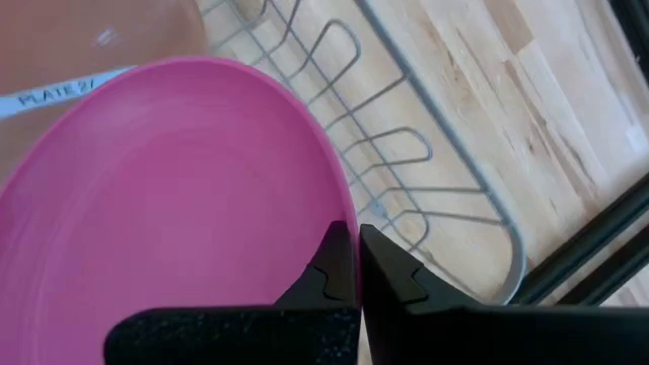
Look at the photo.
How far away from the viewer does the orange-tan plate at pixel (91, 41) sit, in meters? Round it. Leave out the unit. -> 0.27
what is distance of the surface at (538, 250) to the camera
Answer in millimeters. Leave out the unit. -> 367
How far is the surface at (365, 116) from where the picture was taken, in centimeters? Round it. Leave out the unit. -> 32
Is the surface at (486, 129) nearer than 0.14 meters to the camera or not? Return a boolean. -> false
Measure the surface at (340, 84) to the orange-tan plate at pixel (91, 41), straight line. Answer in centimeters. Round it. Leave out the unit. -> 21
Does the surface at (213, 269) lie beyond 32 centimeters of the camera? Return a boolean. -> false
